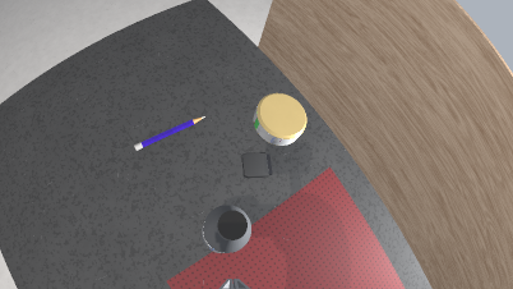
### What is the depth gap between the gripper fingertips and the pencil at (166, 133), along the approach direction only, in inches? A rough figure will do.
11 in

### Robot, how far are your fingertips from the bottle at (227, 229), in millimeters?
110 mm

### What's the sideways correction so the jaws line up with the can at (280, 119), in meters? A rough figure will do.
right: 0.09 m

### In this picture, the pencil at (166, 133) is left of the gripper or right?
left

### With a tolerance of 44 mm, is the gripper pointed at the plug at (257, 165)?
no

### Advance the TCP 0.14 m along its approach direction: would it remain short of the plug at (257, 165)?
yes

